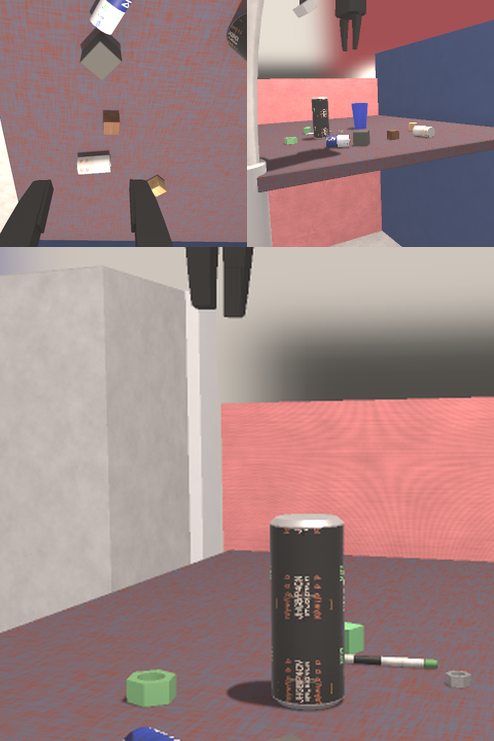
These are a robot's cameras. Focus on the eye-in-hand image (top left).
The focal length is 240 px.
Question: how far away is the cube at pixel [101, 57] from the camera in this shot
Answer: 31.0 centimetres

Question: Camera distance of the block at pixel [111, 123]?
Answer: 39.4 centimetres

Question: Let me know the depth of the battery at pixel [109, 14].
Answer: 28.5 centimetres

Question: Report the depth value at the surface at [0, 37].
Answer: 32.5 centimetres

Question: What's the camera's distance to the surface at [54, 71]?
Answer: 36.0 centimetres

